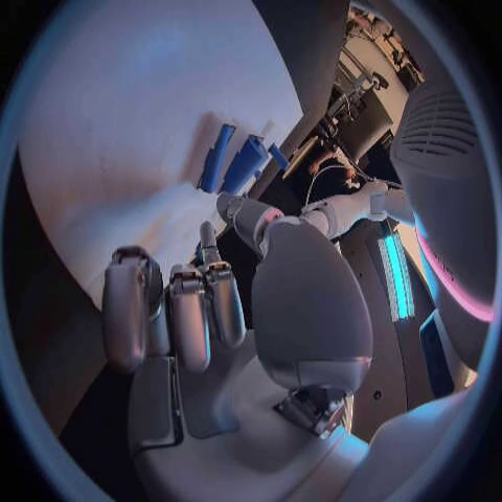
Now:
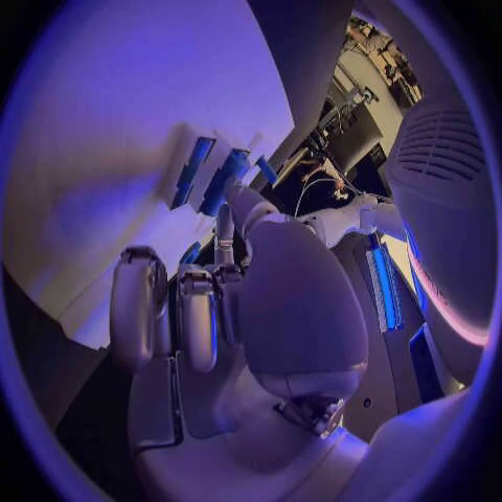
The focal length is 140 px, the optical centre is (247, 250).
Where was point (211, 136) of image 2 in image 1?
[232, 124]
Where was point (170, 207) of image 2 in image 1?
[196, 186]
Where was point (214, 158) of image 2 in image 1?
[234, 143]
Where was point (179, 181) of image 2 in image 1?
[205, 163]
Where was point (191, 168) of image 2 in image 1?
[216, 151]
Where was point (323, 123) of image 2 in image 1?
[332, 111]
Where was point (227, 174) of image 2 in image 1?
[245, 158]
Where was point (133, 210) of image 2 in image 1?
[163, 188]
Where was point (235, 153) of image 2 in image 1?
[252, 138]
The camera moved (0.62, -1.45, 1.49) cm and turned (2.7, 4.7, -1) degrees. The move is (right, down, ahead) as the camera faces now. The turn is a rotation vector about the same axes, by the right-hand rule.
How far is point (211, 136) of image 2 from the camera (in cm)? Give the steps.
In image 1: (232, 124)
Lens distortion: too large to triangulate
Depth by eye ≈ 8.1 cm
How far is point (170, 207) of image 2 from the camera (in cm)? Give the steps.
In image 1: (196, 186)
Lens distortion: too large to triangulate
Depth by eye ≈ 10.1 cm
